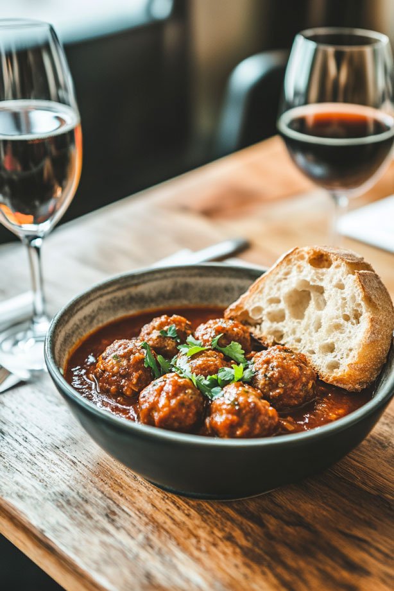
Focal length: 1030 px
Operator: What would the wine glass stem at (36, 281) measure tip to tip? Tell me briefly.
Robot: Maybe 7.1 centimetres.
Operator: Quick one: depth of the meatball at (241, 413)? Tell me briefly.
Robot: About 60.2 centimetres from the camera.
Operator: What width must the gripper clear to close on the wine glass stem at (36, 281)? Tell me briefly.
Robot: Something like 0.9 centimetres.
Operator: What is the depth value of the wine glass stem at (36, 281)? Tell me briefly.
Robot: Looks like 80.7 centimetres.
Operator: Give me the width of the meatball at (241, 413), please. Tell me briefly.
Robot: About 4.0 centimetres across.
